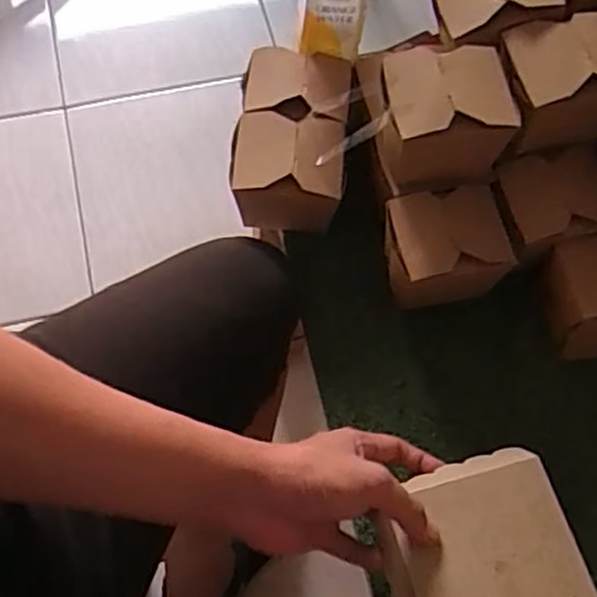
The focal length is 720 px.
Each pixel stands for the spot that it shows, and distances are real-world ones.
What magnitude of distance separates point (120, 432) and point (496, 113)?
14.51 inches

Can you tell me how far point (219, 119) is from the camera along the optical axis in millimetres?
1305

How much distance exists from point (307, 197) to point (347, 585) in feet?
2.012

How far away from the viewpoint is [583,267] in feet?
2.064

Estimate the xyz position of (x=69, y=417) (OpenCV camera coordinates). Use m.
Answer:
(-0.126, 0.065, 0.397)

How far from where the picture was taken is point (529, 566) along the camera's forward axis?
1.612 ft

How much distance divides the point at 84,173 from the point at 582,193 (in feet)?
2.959

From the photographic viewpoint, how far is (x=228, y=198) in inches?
48.06

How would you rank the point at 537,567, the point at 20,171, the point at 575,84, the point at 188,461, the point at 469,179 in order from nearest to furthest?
the point at 188,461, the point at 537,567, the point at 575,84, the point at 469,179, the point at 20,171

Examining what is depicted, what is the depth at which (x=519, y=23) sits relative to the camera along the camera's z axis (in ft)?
1.991

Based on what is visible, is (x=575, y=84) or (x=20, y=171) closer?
(x=575, y=84)

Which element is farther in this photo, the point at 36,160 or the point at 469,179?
the point at 36,160

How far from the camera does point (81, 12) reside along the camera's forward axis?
1780mm

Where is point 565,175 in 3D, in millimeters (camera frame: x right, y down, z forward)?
(238, -110, 638)

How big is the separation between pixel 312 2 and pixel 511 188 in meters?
0.247

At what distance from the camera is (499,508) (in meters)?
0.509

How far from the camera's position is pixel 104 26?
71.44 inches

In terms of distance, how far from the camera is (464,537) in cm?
49.7

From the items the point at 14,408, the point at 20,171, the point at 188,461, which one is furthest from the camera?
the point at 20,171

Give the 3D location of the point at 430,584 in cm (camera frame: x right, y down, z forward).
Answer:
(8.9, 19.4, 48.1)

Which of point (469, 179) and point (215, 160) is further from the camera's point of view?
point (215, 160)

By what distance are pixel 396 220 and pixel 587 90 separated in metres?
0.186
